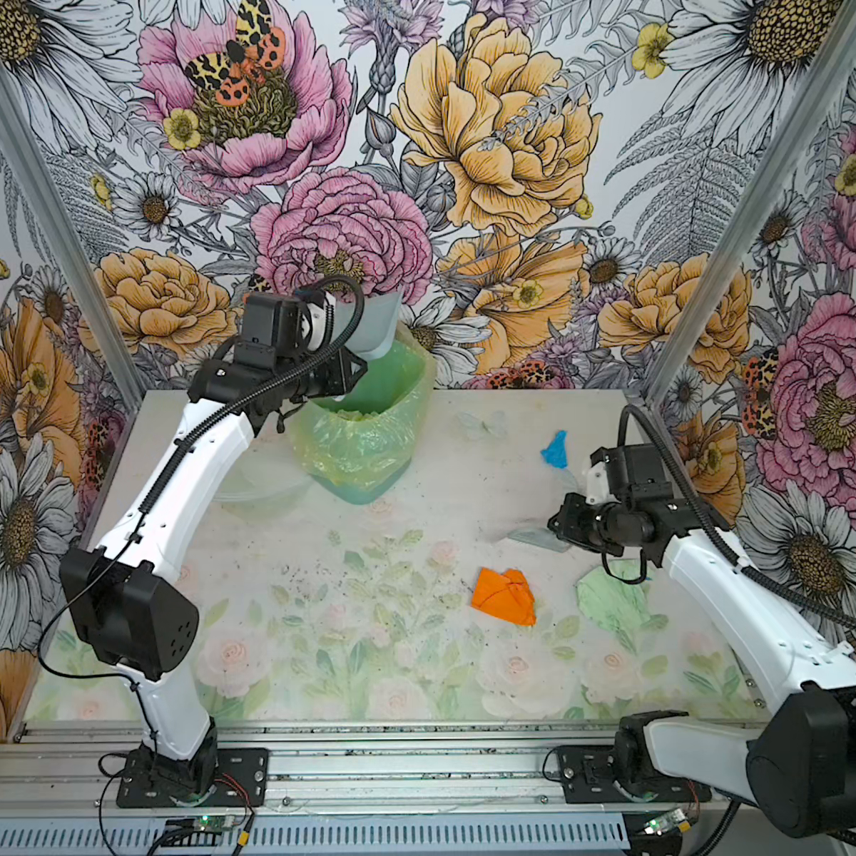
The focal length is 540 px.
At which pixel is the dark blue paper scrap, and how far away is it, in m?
(556, 454), 1.120 m
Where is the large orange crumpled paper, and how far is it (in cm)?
(508, 596), 92.2 cm
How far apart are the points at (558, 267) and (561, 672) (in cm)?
72.5
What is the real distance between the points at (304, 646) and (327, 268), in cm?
67.7
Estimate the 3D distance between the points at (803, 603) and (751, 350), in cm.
66.0
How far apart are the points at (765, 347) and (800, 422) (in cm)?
15.2
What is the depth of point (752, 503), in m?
0.969
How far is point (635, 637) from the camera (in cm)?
88.8
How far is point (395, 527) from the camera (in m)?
1.013
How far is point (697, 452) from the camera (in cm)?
112.8
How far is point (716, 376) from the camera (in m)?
1.065
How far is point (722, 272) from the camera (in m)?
1.016
